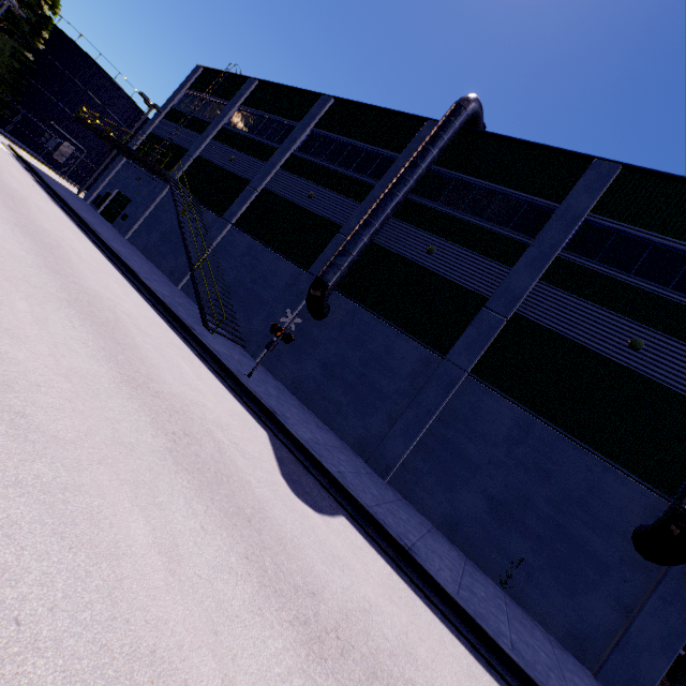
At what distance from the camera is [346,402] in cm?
1404

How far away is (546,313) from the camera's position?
1242 cm

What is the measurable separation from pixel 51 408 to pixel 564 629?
13070 millimetres

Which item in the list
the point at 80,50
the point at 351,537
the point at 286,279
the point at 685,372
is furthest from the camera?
the point at 80,50

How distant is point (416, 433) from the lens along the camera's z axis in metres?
12.4

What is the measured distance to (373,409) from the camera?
1352 cm

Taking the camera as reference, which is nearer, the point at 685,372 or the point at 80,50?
the point at 685,372

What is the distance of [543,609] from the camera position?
31.9 ft

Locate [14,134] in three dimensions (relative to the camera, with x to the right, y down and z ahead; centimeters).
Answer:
(-3517, -2232, 3672)

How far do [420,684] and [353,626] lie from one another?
1094 mm

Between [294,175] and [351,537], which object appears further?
[294,175]

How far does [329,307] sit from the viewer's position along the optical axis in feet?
52.3

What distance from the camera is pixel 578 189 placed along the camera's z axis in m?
13.4

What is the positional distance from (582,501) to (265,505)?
32.2 ft

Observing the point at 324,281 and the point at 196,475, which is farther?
the point at 324,281

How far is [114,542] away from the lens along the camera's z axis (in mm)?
3195

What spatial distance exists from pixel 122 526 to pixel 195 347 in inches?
342

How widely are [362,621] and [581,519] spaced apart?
873cm

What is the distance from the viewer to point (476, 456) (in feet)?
38.3

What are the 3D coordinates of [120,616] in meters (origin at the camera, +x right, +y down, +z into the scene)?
(-1.74, 2.14, 2.68)

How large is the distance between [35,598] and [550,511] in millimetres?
12130

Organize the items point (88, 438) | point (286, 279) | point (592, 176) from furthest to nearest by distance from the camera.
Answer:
point (286, 279), point (592, 176), point (88, 438)

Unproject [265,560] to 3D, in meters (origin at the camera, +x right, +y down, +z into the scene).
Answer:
(-1.01, 2.82, 4.46)
